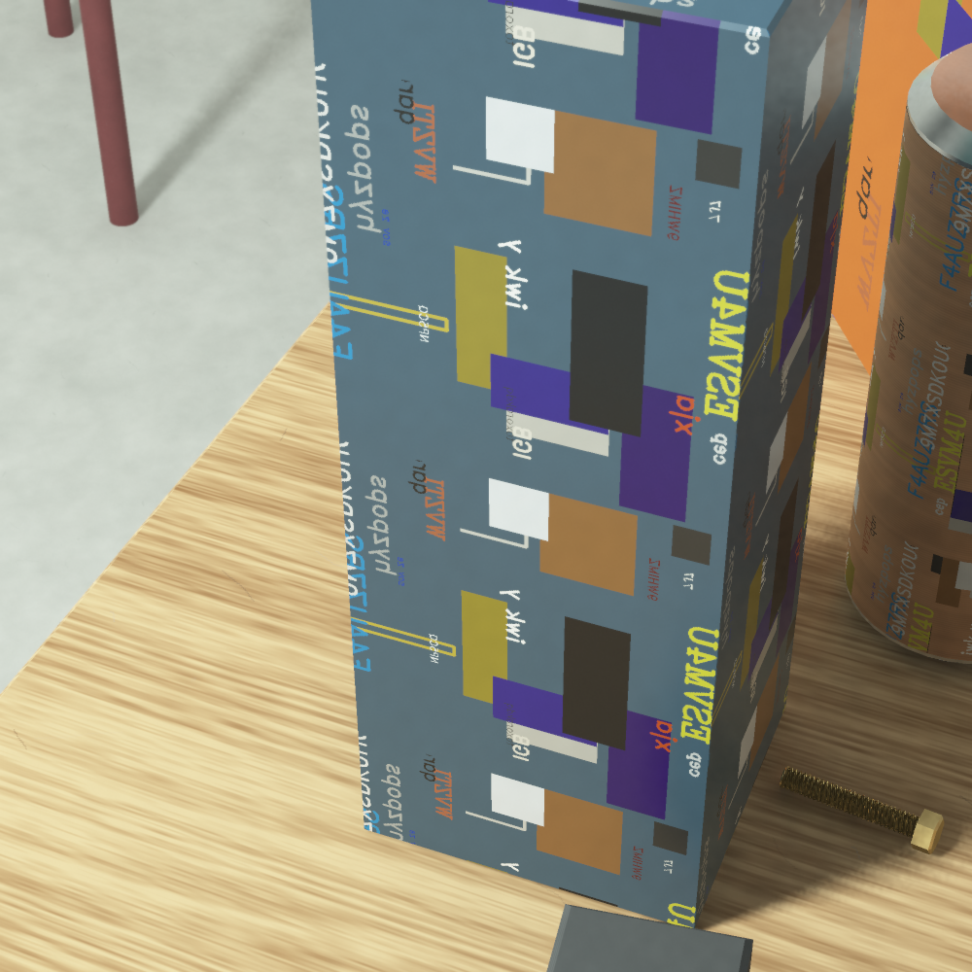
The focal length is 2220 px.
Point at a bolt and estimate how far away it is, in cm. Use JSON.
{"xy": [868, 809], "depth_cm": 46.1}
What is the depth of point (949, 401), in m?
0.452
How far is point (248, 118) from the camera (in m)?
2.259
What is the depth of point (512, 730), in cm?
42.6
